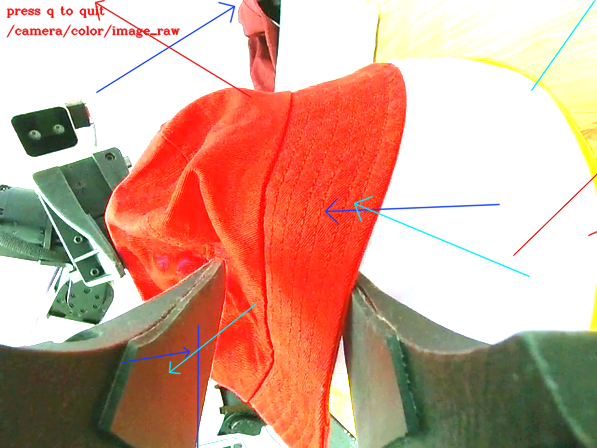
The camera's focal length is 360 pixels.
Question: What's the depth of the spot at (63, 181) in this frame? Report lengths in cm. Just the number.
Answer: 28.0

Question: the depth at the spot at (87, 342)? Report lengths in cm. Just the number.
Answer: 6.6

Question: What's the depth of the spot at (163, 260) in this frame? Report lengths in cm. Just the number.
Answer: 21.1

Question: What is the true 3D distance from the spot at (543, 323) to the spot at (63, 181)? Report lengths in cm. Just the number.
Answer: 33.0

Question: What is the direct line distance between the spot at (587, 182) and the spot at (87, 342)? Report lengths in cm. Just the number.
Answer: 20.9

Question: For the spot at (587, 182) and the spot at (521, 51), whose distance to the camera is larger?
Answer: spot at (521, 51)

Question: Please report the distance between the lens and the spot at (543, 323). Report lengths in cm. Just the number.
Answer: 17.8

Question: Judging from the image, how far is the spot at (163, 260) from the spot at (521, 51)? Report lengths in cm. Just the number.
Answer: 32.8

